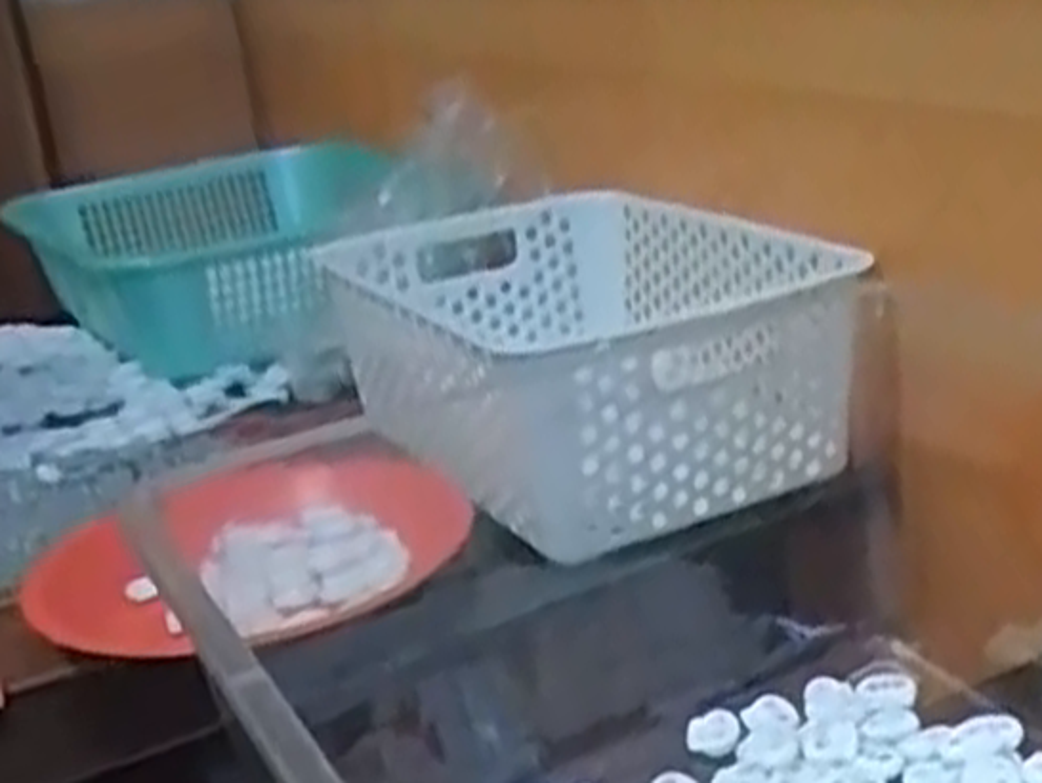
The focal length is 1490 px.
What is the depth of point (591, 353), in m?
0.78
